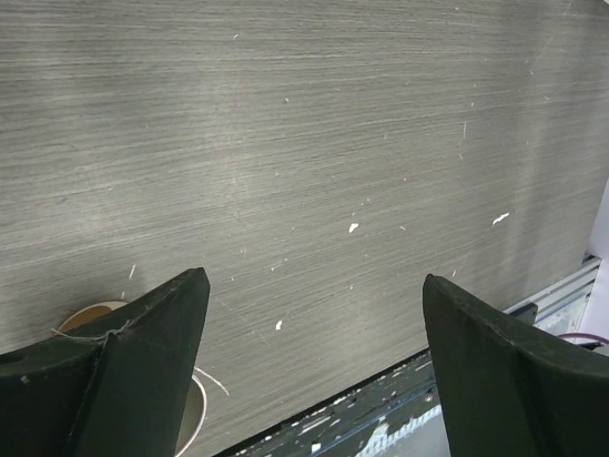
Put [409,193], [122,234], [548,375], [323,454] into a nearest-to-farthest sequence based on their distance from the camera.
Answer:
[548,375] < [122,234] < [409,193] < [323,454]

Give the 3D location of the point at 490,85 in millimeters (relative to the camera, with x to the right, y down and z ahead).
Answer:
(183, -140, 418)

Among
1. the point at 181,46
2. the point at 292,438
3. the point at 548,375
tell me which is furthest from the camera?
the point at 292,438

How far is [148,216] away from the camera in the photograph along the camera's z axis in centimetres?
27.8

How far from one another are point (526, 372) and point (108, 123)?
24.3cm

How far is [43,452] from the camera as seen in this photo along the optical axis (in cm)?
6.5

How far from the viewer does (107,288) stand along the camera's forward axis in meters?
0.280

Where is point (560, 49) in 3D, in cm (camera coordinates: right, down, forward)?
(28.2, -19.7, 46.2)

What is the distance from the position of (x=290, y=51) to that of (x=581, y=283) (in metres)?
0.706

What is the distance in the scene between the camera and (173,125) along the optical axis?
0.875 ft

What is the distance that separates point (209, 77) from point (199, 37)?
23 mm

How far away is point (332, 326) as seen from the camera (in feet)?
1.354

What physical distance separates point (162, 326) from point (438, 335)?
0.252 ft

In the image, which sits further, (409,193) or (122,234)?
(409,193)

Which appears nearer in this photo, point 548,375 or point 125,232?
point 548,375

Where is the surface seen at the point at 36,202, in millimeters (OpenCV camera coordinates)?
(-147, -14, 241)

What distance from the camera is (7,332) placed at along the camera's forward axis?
257 mm

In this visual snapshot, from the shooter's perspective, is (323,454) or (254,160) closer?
(254,160)

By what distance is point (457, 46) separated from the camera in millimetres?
374

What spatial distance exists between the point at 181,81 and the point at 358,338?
11.83 inches

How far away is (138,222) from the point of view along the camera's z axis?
0.276 metres

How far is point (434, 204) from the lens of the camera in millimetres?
434

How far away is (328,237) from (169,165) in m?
0.150
